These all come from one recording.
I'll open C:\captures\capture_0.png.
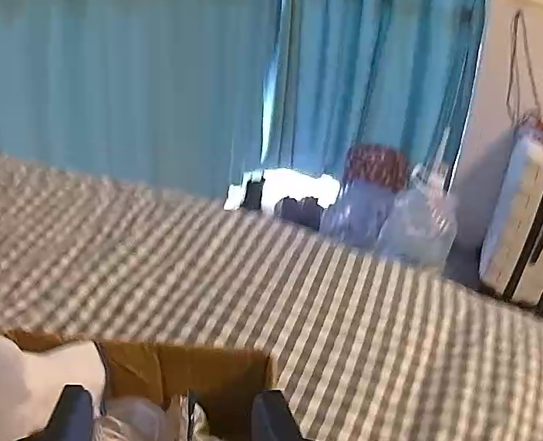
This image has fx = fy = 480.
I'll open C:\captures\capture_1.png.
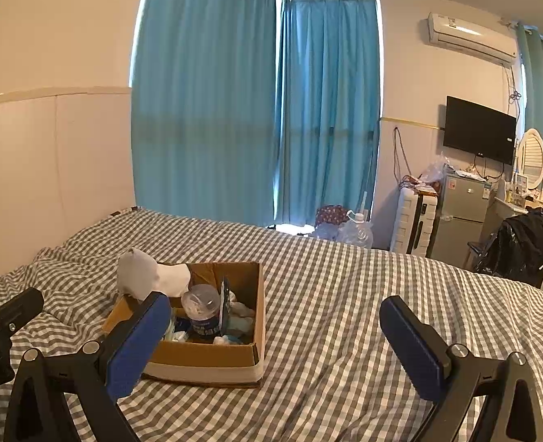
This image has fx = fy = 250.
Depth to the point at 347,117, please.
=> 2.10 m
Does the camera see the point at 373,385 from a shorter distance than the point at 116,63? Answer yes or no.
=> Yes
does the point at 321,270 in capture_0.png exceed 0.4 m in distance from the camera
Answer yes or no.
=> Yes
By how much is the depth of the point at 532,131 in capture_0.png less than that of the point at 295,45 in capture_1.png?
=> 0.31 m
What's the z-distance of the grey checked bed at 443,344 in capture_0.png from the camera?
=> 0.49 m
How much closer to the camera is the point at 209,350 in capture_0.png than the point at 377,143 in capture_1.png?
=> 1.67 m
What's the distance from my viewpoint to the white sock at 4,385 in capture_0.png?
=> 0.24 m
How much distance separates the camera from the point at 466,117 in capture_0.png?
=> 1.99 m
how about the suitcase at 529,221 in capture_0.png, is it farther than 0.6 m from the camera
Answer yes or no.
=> Yes
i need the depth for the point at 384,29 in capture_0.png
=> 2.04 m
